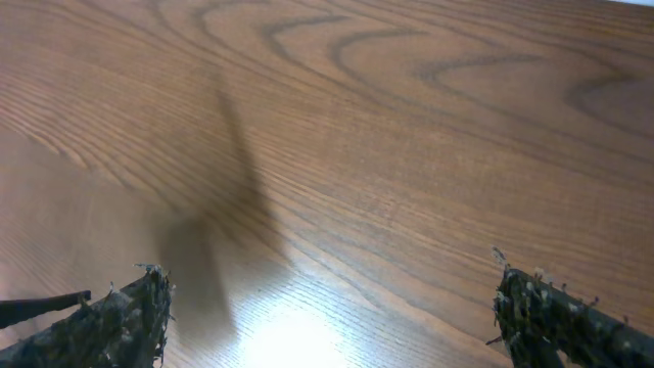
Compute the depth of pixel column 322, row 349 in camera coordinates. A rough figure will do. 346 millimetres
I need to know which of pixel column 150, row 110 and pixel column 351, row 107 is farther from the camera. pixel column 150, row 110
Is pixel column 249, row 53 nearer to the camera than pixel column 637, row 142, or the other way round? pixel column 637, row 142
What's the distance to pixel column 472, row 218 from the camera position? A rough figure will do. 317 millimetres
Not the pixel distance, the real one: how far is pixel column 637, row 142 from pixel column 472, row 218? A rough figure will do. 150 millimetres
